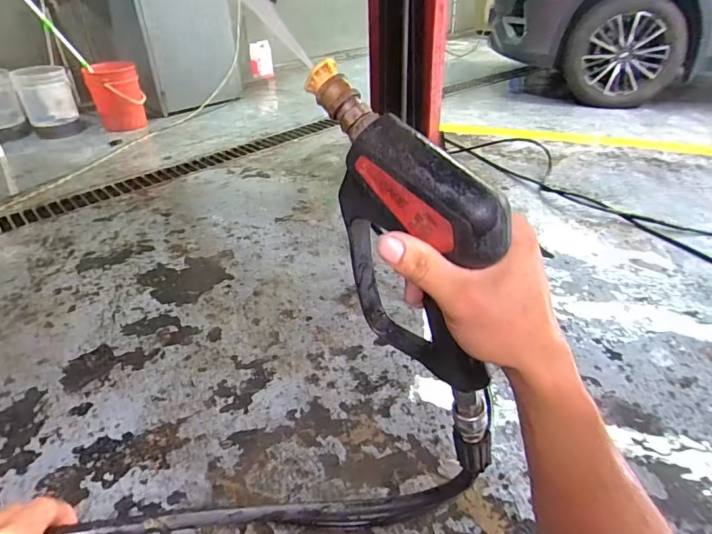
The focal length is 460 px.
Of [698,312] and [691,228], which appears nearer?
[698,312]

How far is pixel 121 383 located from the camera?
118.3cm

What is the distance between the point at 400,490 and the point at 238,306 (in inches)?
28.97

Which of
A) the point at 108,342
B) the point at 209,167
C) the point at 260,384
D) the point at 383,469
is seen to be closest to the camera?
the point at 383,469

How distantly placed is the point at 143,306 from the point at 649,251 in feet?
5.632

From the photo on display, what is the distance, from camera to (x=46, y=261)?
1646 mm

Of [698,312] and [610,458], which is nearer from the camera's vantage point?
[610,458]

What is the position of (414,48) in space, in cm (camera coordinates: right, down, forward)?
(21.3, -79.2, 166.3)

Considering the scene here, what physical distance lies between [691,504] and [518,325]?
3.037 ft

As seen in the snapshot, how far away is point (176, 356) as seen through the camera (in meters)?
1.256

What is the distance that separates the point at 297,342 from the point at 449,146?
4.313 ft

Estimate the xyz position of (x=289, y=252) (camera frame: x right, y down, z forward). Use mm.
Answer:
(-243, -54, 1674)

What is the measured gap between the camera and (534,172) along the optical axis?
2.101 metres

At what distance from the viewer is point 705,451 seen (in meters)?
1.010

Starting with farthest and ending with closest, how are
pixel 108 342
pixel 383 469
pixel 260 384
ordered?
pixel 108 342 → pixel 260 384 → pixel 383 469

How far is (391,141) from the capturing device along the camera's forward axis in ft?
0.878

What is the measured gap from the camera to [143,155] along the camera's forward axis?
245.0cm

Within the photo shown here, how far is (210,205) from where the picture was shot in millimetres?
2004

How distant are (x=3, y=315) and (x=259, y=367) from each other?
85.6 centimetres

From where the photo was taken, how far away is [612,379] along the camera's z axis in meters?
1.149

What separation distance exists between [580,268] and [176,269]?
1337 mm

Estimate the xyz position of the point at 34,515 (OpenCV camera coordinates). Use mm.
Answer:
(-232, 180, 332)

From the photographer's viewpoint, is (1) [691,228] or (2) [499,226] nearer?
(2) [499,226]
